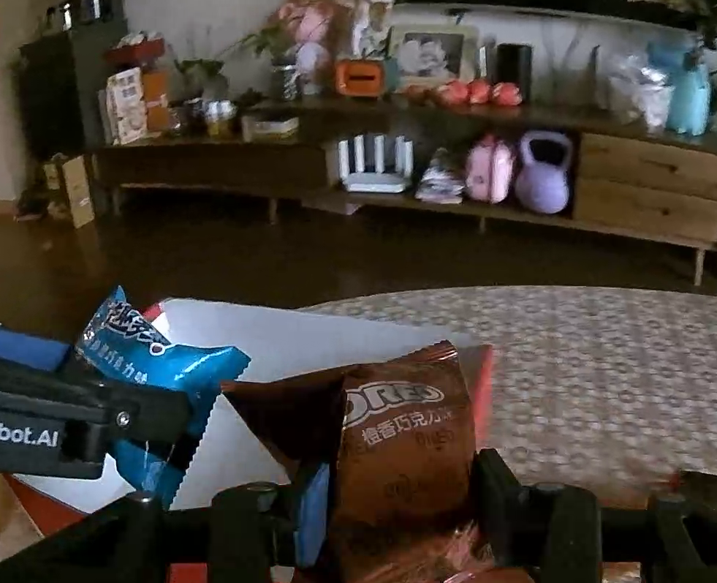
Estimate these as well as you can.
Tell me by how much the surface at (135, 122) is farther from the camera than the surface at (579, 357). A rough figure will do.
About 1670 millimetres further away.

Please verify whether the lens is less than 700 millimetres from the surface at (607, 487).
Yep

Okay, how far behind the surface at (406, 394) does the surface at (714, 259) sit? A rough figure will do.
Just about 1481 millimetres.

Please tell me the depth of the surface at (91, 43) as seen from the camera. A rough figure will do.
Close to 2063 millimetres.

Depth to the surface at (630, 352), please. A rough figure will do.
The depth is 520 millimetres.

